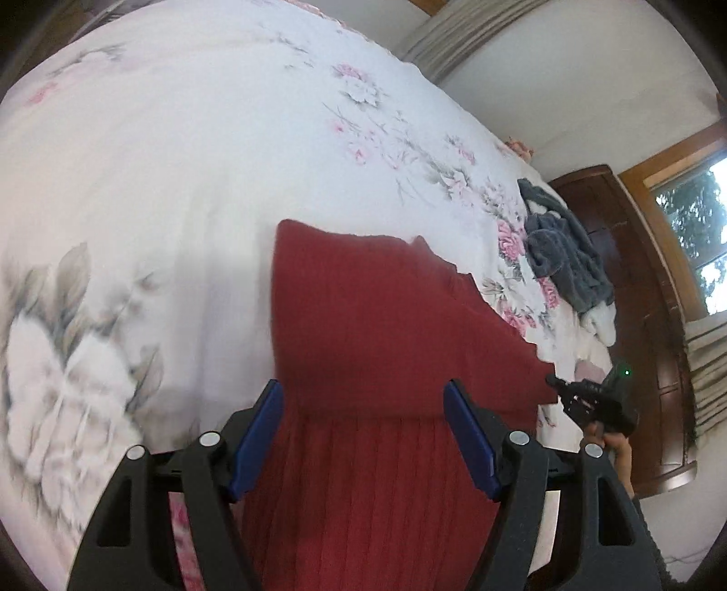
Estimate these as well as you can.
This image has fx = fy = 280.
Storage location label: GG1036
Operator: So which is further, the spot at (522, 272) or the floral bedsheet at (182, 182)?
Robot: the spot at (522, 272)
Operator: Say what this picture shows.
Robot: A gripper's blue-tipped fingers reach toward a dark red cloth lying on a bed with a floral sheet.
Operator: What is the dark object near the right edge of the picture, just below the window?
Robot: It is a dark brown wooden headboard.
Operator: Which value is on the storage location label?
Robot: GG1036
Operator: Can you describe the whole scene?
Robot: A dark red cloth is partly folded on a bed covered by a white sheet with pink and grey flowers. Two black grippers with blue tips are near the cloth at the bottom, and another black gripper holds its right corner, with a hand visible beside it. A grey cloth lies near a dark wooden headboard, and a window lets in daylight on the right.
